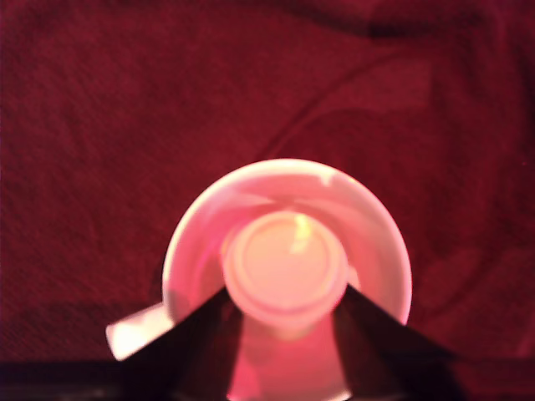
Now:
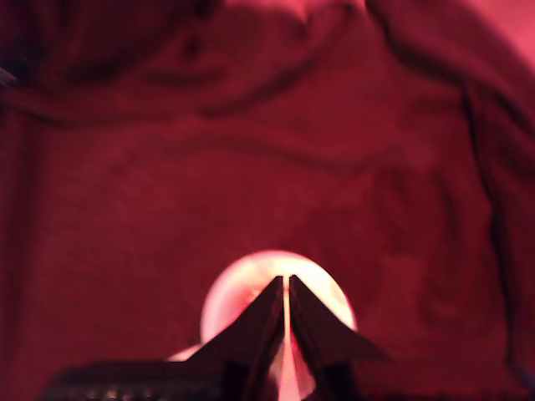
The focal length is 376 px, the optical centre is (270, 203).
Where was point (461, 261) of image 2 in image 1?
out of view
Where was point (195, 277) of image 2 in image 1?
[157, 191]
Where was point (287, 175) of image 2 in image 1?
[294, 39]
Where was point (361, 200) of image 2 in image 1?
[402, 82]
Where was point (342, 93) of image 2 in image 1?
out of view
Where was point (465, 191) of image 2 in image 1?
out of view
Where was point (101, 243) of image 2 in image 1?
[14, 138]
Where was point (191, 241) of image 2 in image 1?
[150, 138]
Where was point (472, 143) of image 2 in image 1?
out of view
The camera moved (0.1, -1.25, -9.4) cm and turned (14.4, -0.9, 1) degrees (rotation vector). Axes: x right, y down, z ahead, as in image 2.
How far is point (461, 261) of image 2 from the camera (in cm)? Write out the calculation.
Same point in image 1: out of view, so can't triangulate
Depth by eye ≈ 30.4 cm
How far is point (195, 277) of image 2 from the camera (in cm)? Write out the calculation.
Same point in image 1: (157, 191)
Lens distortion: small
With the camera's turn undone = (157, 191) rotated by (-14.4, 0.9, -1) degrees = (161, 289)
Parallax in x = 161 - 195 = -34 px
Pixels from centre = 161 - 270 = -109 px
Depth = (focal length · move right - pixels from centre · move ahead) / parallax = (376 · 0.1 - (-109) · (-9.4)) / (-34) = (37.6 - 1024.6) / (-34) = -987 / (-34) = 29.0 cm
